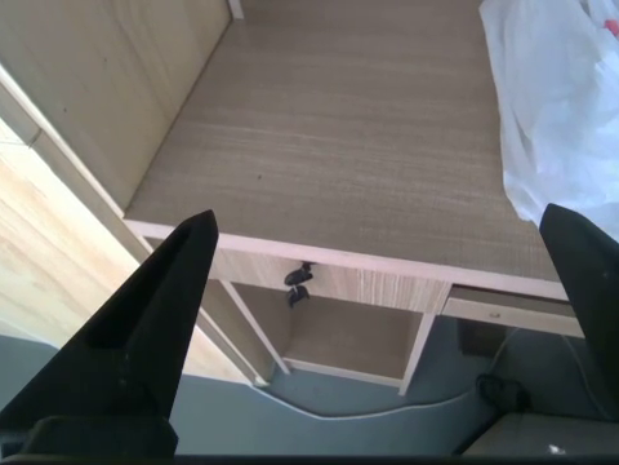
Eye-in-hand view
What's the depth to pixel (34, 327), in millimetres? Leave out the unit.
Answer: 846
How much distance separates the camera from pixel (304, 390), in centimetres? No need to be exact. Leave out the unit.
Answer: 100
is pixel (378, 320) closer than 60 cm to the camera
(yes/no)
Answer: No.
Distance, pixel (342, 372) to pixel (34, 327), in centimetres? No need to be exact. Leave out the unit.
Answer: 63
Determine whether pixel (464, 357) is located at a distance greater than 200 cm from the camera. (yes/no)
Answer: No.
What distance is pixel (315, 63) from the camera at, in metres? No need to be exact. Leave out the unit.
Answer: 0.51
